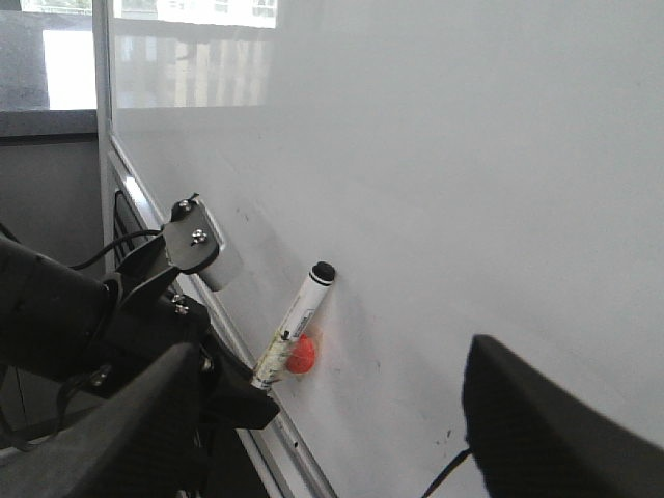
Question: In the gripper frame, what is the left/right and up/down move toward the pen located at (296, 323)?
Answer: 2.4 centimeters to the left, 9.5 centimeters down

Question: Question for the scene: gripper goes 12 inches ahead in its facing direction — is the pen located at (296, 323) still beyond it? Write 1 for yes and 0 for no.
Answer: 0

